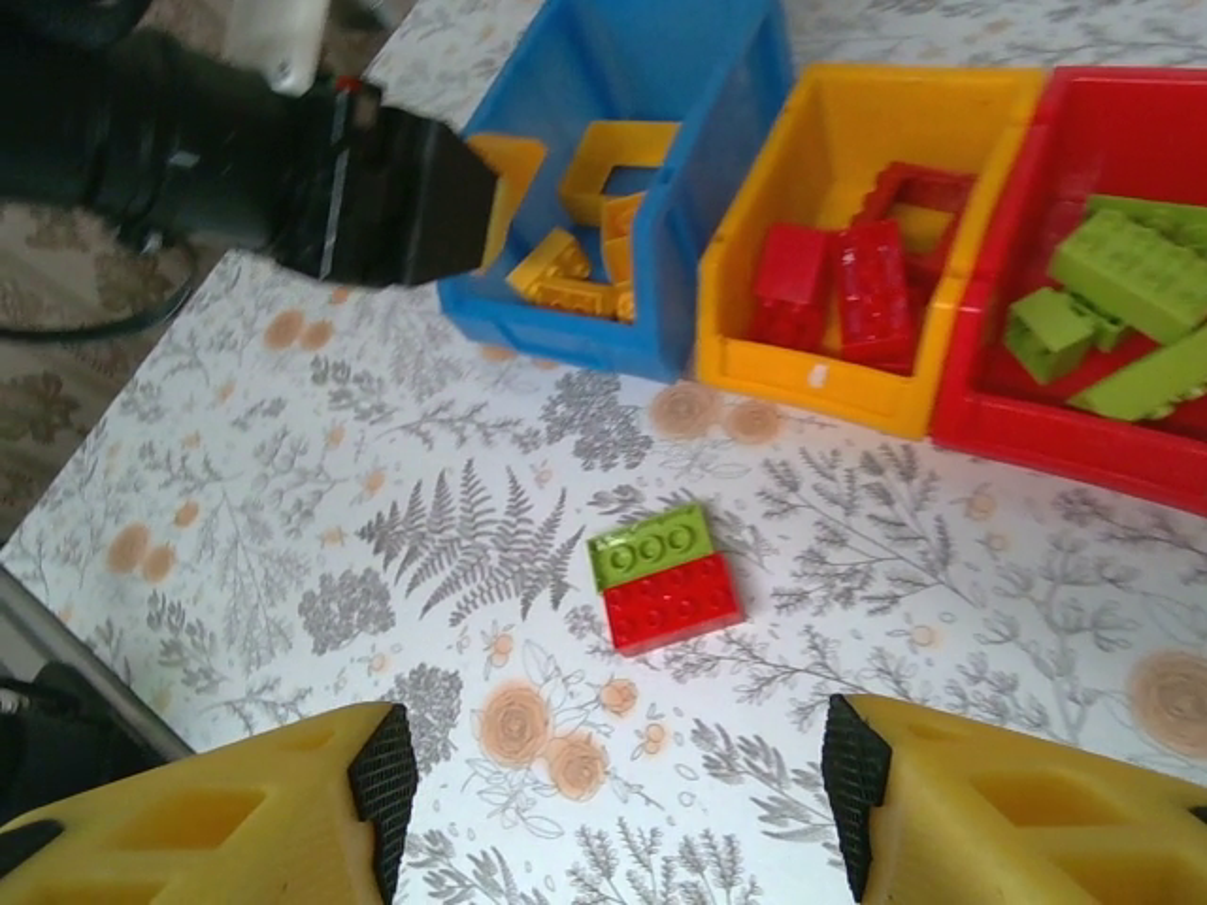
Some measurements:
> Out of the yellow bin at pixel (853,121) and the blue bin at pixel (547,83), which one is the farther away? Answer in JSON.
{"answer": "blue bin"}
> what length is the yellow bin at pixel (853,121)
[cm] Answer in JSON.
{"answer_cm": 18}
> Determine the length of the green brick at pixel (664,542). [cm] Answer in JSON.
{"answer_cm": 6}
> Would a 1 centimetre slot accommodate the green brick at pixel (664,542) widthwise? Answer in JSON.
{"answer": false}
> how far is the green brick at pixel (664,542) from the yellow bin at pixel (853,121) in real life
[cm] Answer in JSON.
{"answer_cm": 26}
